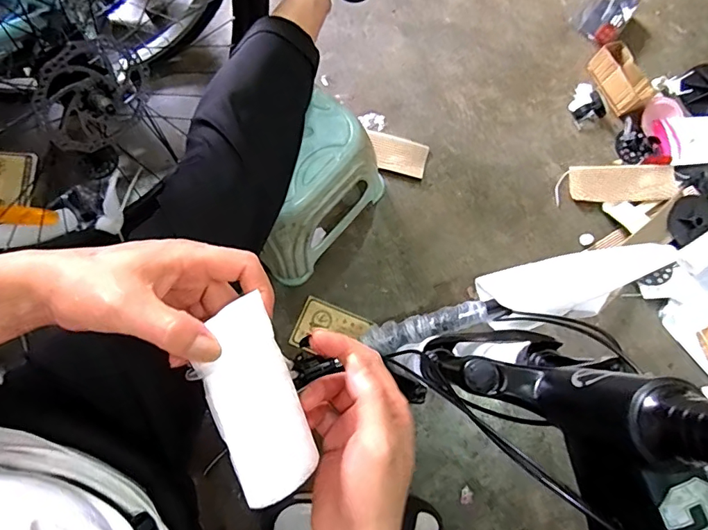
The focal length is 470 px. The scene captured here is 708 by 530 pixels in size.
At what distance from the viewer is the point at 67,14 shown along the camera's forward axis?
0.67 m

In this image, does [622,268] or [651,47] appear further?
[651,47]

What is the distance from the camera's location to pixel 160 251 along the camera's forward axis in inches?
11.98

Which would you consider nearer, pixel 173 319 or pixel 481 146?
pixel 173 319

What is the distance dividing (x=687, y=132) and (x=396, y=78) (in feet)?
1.94

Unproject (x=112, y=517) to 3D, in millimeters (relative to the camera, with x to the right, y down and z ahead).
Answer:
(-174, 182, 340)

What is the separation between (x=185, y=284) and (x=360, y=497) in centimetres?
18.1

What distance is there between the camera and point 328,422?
0.38 m

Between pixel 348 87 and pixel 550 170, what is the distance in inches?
17.41

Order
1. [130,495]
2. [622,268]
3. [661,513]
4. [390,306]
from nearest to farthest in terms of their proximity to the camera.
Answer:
[661,513], [130,495], [622,268], [390,306]

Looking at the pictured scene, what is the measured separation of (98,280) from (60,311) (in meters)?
0.03

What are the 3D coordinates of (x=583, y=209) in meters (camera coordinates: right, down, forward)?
(0.445, -0.107, 0.917)

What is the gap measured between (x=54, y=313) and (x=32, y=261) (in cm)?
3.5

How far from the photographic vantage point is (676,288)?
86.1 cm

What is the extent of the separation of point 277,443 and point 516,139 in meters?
0.85

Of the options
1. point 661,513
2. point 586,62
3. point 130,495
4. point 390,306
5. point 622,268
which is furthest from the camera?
point 586,62

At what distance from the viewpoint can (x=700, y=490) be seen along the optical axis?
27.3 centimetres

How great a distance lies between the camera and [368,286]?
885 millimetres

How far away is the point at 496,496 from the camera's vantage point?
80.7 cm

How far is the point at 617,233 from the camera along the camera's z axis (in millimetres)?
898

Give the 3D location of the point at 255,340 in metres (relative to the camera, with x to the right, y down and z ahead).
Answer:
(-0.062, 0.047, 0.296)

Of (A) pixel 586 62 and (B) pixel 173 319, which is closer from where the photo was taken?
(B) pixel 173 319

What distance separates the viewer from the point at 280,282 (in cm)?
86.2
